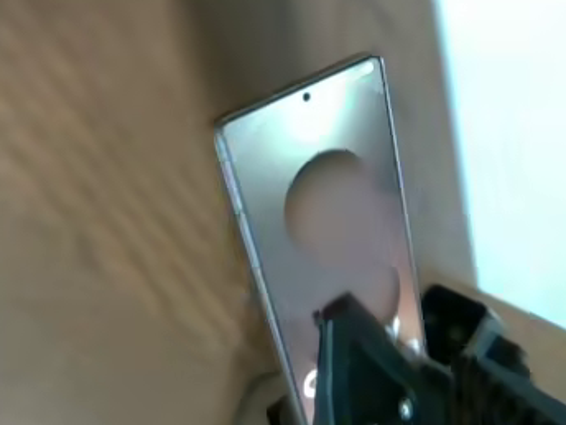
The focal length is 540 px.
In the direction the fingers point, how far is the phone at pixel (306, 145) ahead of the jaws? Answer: 11.6 cm.
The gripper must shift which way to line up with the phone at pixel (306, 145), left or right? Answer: Right.
